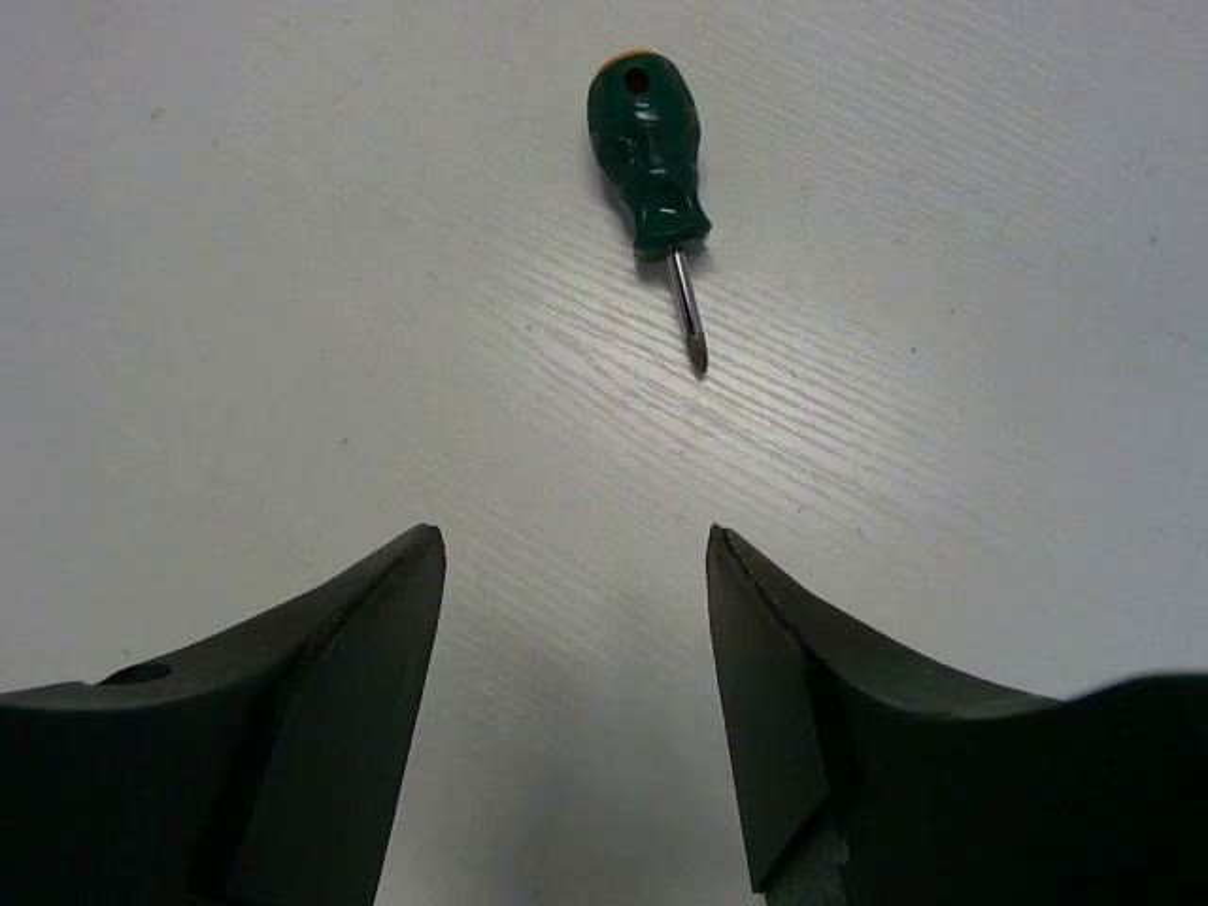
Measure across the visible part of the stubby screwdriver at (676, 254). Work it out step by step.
Real size ≈ 9.7 cm
Endpoints: (626, 54), (705, 371)
Apparent size = √((705 - 626)² + (371 - 54)²) = 327 px
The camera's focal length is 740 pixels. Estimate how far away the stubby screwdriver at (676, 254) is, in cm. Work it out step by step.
Distance = focal length × real size / apparent size = 740 × 9.7 / 327 = 22.0 cm
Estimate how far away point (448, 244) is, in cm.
25.2
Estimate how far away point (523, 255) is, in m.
0.249
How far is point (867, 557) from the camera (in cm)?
22.6
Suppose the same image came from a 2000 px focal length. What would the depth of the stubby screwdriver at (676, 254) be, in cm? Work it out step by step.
Distance = focal length × real size / apparent size = 2000 × 9.7 / 327 = 59.3 cm
